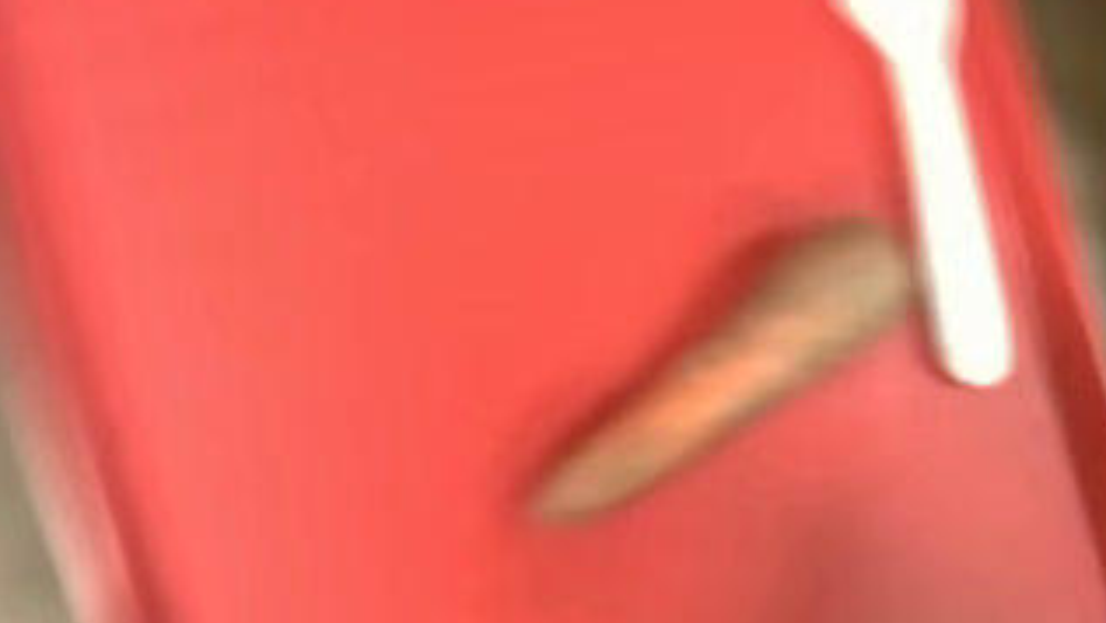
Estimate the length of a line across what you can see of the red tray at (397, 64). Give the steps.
Actual span ≈ 30.0 cm
Edge pixels: (33, 431), (1044, 149)
Span in the image = √((1044 − 33)² + (431 − 149)²) = 1050 px
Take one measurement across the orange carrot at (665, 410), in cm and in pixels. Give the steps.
Actual span ≈ 12.5 cm
Edge pixels: (534, 504), (899, 244)
Span in the image = √((899 − 534)² + (504 − 244)²) = 448 px
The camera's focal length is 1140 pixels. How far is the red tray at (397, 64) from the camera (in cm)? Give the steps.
Distance from the camera = focal length × actual span / span in the image = 1140 × 30.0 / 1050 = 32.6 cm
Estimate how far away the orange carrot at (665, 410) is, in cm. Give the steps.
Distance from the camera = focal length × actual span / span in the image = 1140 × 12.5 / 448 = 31.8 cm
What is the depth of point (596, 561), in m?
0.32
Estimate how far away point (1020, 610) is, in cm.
35.9
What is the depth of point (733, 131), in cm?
34.1
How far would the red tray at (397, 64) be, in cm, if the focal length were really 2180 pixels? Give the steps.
Distance from the camera = focal length × actual span / span in the image = 2180 × 30.0 / 1050 = 62.3 cm
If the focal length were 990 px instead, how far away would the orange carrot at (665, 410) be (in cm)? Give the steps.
Distance from the camera = focal length × actual span / span in the image = 990 × 12.5 / 448 = 27.6 cm
